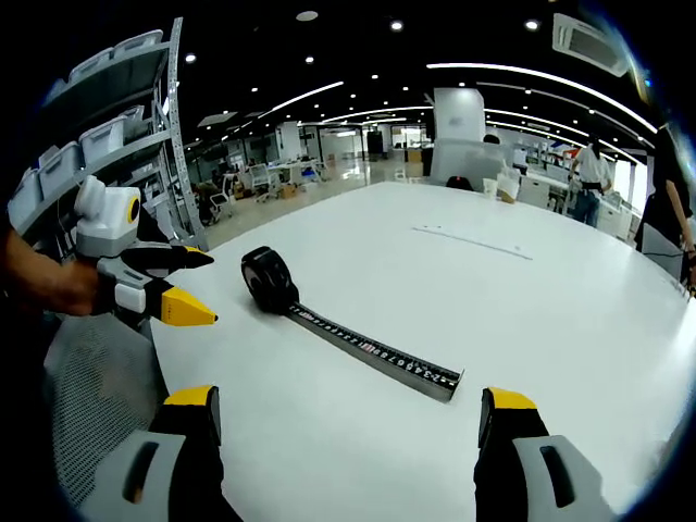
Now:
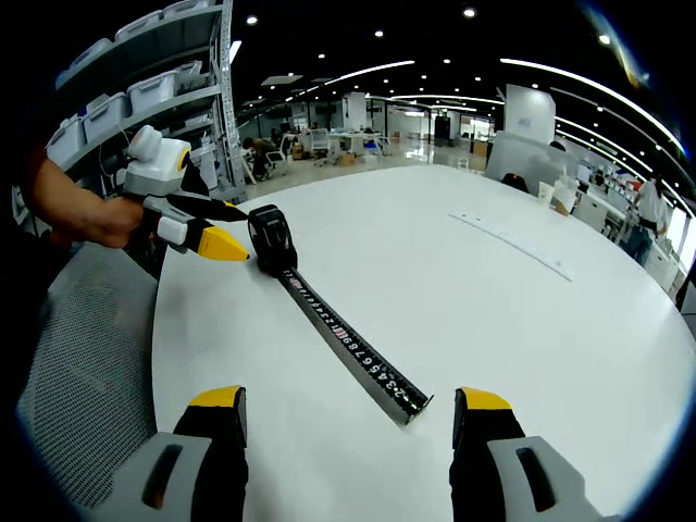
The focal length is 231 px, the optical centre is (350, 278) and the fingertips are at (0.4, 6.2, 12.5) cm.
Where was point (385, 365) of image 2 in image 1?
[416, 361]
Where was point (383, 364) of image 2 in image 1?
[414, 361]
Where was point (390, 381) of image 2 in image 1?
[425, 371]
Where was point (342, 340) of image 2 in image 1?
[372, 353]
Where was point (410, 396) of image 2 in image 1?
[446, 377]
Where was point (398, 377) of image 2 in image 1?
[430, 367]
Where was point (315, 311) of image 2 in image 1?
[337, 336]
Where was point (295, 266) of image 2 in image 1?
[297, 301]
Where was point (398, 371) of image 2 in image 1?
[428, 362]
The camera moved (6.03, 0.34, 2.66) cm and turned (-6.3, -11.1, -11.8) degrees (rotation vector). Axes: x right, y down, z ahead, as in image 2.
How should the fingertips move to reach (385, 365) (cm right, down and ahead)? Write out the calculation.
Match in image 1: (416, 361)
Lens distortion: small
Corrected for the turn = (416, 361) rotated by (6.3, 11.1, 11.8) degrees = (447, 355)
Shift in x = 447 - 385 = 62 px
Pixels from centre = 447 - 350 = 97 px
Depth = (focal length * move right - pixels from centre * move ahead) / shift = (231 * 6.03 - 97 * 2.66) / 62 = (1392.93 - 258.02) / 62 = 1134.91 / 62 = 18.3 cm
Right of the camera ≈ 2.9 cm
Down from the camera ≈ 7.4 cm
Offset = (right, down, depth) - fingertips = (2.9, 7.4, 18.3) - (0.4, 6.2, 12.5) = (2.5, 1.2, 5.8) cm
If I closed now, would that point be between the fingertips? no
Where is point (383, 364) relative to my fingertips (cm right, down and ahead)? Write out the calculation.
Match in image 1: (414, 361)
Lens distortion: small
Corrected for the turn = (414, 361) rotated by (6.3, 11.1, 11.8) degrees = (445, 354)
Shift in x = 445 - 383 = 62 px
Pixels from centre = 445 - 350 = 95 px
Depth = (focal length * move right - pixels from centre * move ahead) / shift = (231 * 6.03 - 95 * 2.66) / 62 = (1392.93 - 252.7) / 62 = 1140.23 / 62 = 18.4 cm
Right of the camera ≈ 2.8 cm
Down from the camera ≈ 7.3 cm
Offset = (right, down, depth) - fingertips = (2.8, 7.3, 18.4) - (0.4, 6.2, 12.5) = (2.4, 1.1, 5.9) cm
If I closed now, would that point be between the fingertips? no
